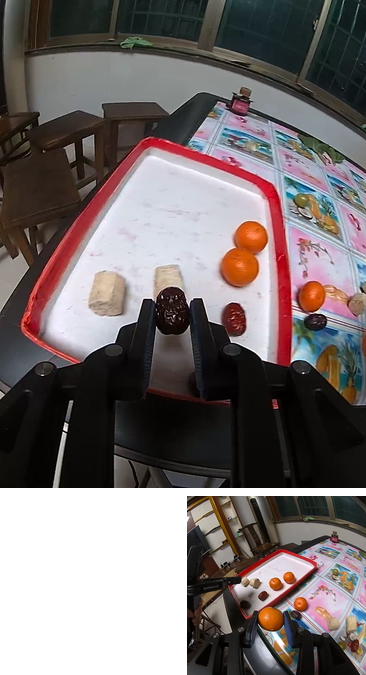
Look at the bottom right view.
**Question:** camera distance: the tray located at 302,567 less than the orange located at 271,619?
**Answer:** no

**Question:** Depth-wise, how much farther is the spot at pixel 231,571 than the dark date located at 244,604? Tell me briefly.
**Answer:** About 127.6 cm.

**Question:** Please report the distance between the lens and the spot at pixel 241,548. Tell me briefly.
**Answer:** The spot at pixel 241,548 sits about 182.6 cm away.

